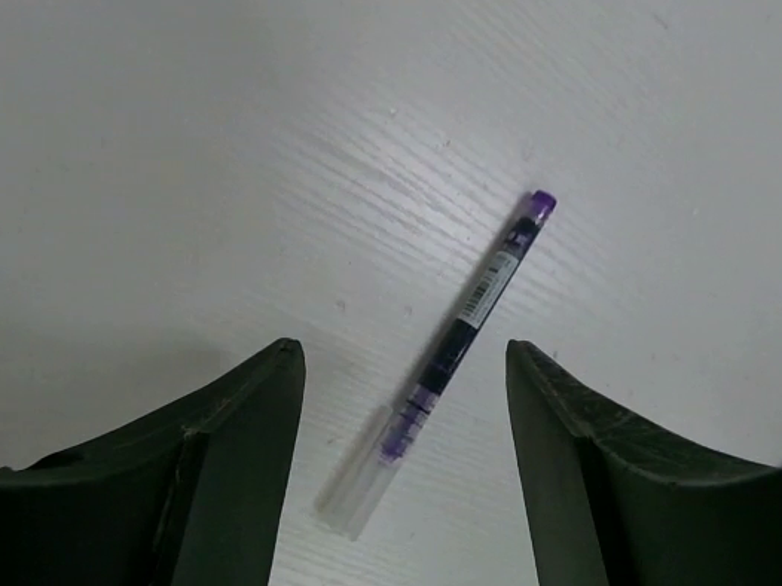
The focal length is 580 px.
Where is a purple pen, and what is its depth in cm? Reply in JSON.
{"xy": [348, 509], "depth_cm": 19.8}
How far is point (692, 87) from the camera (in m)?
0.25
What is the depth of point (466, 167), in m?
0.21
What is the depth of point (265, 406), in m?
0.11
